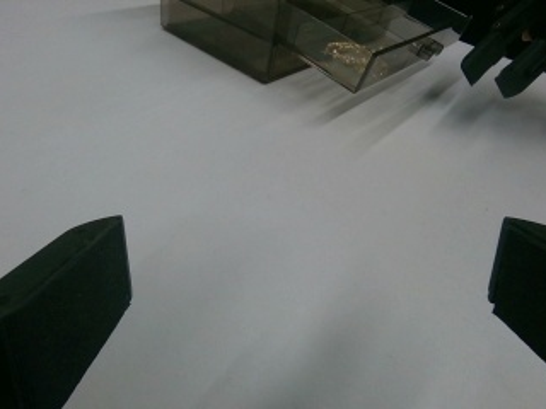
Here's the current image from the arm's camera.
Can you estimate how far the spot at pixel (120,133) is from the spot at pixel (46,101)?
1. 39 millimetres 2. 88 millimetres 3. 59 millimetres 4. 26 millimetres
3. 59 millimetres
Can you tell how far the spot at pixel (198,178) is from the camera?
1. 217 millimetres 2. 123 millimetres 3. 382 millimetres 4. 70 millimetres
1. 217 millimetres
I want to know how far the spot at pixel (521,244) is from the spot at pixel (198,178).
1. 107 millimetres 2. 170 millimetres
2. 170 millimetres
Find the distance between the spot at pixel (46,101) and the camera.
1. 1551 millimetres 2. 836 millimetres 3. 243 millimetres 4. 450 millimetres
3. 243 millimetres
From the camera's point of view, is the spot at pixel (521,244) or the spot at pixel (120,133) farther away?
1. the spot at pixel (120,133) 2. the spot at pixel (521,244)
1. the spot at pixel (120,133)
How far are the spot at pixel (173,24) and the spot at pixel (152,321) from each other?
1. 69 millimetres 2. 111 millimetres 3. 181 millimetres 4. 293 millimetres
4. 293 millimetres
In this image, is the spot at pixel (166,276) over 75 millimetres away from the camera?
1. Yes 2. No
1. Yes
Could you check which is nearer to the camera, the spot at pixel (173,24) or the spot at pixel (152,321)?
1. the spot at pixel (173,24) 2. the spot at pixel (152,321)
2. the spot at pixel (152,321)
